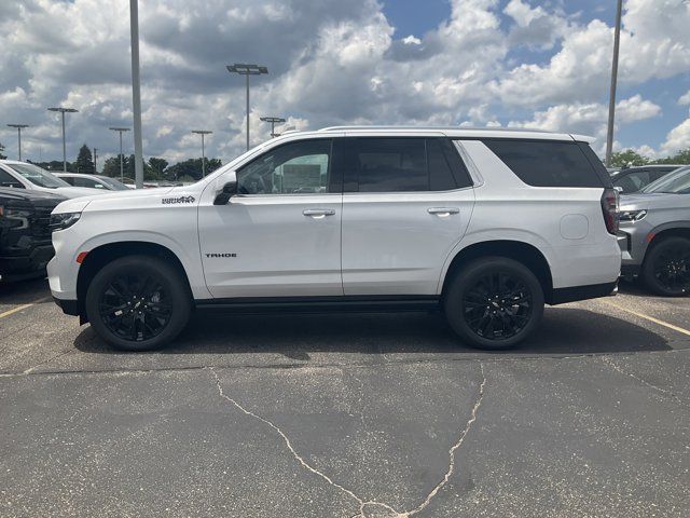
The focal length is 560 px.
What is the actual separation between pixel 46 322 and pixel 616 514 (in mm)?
5772

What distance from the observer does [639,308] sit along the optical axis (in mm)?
6973

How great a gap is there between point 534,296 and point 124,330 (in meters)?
3.64

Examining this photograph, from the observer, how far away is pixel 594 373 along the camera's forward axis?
14.9 ft

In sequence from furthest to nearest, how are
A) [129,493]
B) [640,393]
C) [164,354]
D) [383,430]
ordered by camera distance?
[164,354]
[640,393]
[383,430]
[129,493]

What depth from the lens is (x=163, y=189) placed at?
16.6 ft

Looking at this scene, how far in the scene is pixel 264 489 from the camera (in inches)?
112

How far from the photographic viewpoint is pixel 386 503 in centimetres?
273

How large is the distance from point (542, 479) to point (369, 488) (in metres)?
0.92

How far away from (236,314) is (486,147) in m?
2.70

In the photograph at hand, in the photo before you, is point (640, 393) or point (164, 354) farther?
point (164, 354)

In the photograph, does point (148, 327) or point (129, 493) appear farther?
point (148, 327)

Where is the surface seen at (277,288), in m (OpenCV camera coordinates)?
(-0.59, 0.26, 4.93)

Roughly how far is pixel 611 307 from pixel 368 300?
3731mm

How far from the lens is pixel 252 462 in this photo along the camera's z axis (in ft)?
10.2

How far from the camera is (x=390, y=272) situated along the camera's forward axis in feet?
16.2

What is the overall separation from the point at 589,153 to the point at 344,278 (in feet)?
8.34

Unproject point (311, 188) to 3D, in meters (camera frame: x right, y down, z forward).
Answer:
(-0.30, -0.62, 4.96)

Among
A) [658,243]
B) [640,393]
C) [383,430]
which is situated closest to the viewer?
[383,430]

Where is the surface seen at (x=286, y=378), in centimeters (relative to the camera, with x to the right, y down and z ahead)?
(-46, 93, 440)

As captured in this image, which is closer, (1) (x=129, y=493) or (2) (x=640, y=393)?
(1) (x=129, y=493)

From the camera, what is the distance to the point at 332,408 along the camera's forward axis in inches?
151

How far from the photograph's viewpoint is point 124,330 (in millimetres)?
4996
